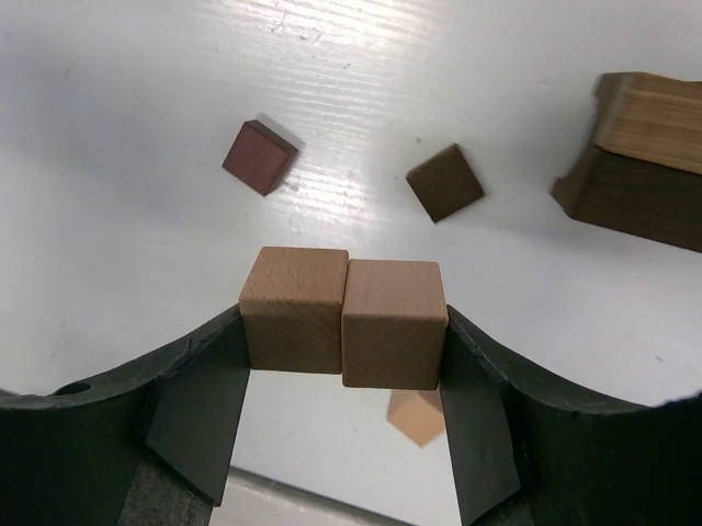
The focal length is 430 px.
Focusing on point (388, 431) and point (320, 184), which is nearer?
point (320, 184)

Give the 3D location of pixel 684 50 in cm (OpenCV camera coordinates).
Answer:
(14.3, -9.2, 18.8)

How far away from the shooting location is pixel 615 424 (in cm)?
4.4

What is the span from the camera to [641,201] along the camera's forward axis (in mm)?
174

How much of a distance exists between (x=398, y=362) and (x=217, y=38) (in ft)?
0.633

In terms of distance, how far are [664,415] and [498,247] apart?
7.99 inches

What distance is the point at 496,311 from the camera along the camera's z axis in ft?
0.824

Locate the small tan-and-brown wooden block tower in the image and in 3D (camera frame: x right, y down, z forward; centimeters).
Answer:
[642,153], at (11.0, -4.2, 16.7)

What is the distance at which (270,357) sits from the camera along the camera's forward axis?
0.139m

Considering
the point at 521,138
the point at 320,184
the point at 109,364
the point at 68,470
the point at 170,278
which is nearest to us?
the point at 68,470

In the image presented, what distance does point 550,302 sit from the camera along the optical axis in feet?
0.797

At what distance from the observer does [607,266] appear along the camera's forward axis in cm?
22.9

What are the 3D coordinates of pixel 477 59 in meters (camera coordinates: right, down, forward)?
(0.056, -0.096, 0.204)

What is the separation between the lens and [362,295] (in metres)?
0.129

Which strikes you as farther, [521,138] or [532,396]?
[521,138]

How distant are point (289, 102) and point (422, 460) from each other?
252 mm

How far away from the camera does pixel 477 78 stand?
0.679 ft

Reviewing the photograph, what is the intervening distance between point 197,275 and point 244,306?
16.7 centimetres
